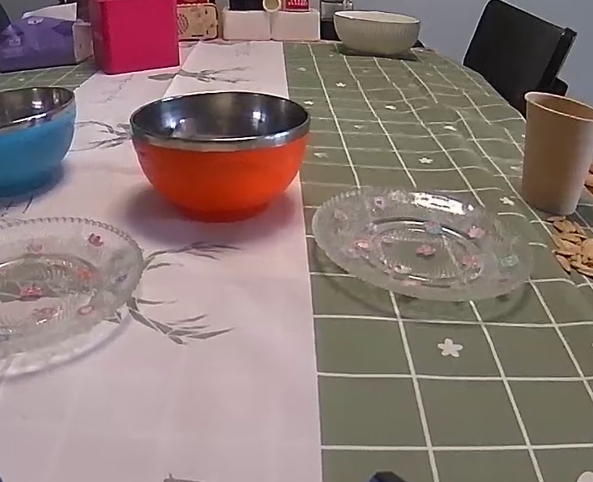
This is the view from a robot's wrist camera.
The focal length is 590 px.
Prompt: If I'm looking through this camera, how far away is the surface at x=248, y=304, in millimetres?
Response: 343 mm or so.

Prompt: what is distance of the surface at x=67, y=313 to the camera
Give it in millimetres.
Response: Roughly 325 mm.

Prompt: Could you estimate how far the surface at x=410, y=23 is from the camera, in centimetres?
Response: That's 96.7 cm.

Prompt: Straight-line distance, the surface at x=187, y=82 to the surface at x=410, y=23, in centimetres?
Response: Around 40.2 cm, point to point.

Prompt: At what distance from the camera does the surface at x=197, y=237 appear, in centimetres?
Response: I'd estimate 41.2 cm.

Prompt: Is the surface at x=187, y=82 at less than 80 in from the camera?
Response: Yes

